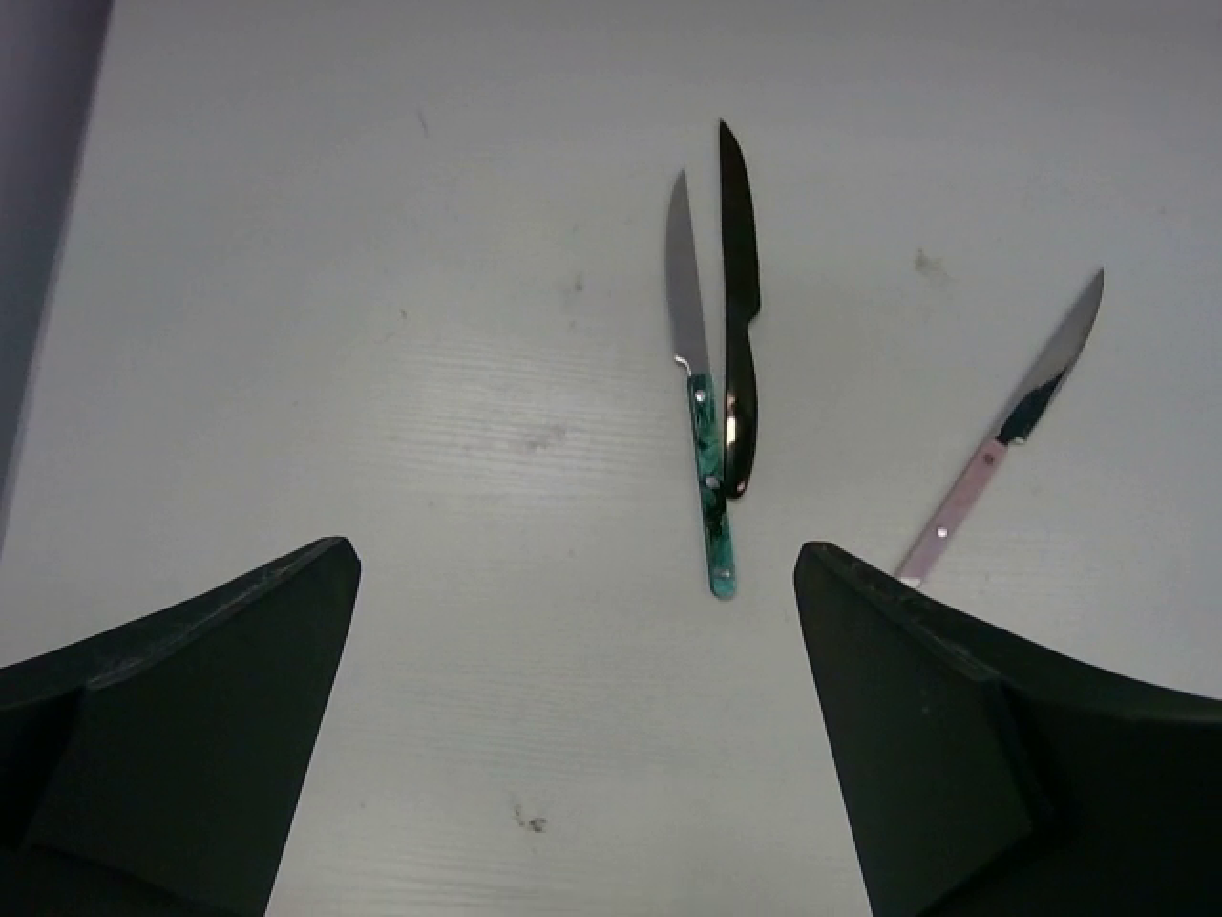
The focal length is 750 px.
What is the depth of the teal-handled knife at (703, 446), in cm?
39.9
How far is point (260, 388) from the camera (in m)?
0.387
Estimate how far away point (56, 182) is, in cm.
41.4
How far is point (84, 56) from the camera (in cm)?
42.5
